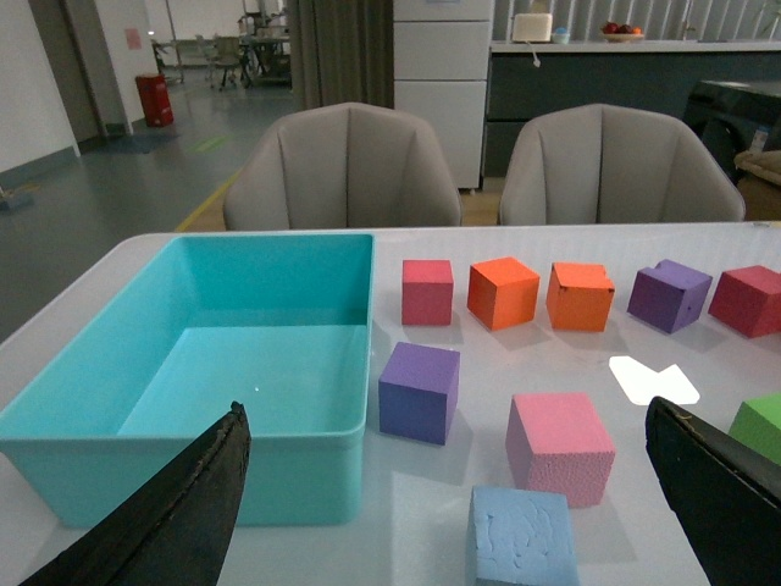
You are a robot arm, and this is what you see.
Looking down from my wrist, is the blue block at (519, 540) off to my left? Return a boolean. false
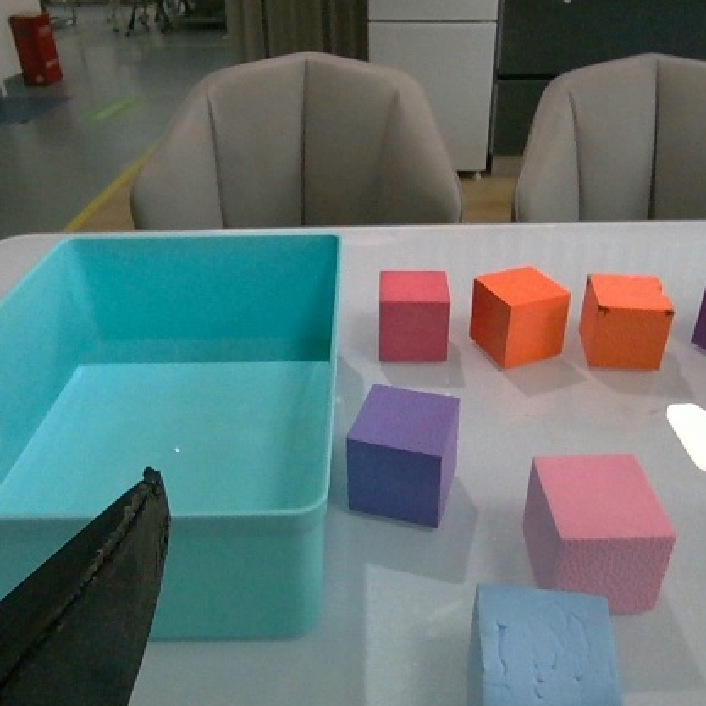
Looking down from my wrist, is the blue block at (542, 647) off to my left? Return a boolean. false
